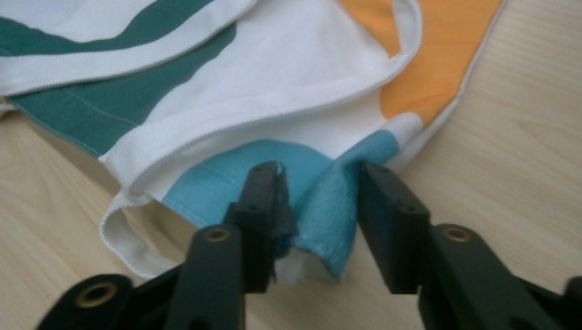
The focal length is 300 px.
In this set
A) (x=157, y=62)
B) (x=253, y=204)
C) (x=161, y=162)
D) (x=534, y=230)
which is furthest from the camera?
(x=157, y=62)

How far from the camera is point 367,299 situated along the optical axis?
0.399 ft

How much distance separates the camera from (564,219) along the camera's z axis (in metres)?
0.131

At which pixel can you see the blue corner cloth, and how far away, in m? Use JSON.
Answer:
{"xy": [330, 200], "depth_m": 0.095}

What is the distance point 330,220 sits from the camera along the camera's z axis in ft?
0.299

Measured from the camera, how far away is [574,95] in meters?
0.159

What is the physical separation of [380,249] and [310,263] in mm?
23

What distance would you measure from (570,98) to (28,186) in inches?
11.43

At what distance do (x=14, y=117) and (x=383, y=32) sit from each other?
8.84 inches

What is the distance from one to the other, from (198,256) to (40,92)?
0.181 m

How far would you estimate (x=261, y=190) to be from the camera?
8.3 centimetres

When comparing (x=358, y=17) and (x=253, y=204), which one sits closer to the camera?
(x=253, y=204)

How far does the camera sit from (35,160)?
161 mm

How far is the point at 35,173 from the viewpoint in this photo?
0.517ft

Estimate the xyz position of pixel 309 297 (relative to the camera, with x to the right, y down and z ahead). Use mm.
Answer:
(8, 54, 123)

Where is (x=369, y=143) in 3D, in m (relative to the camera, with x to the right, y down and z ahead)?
(0.031, -0.009, 0.116)

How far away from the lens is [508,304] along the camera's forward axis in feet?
0.160
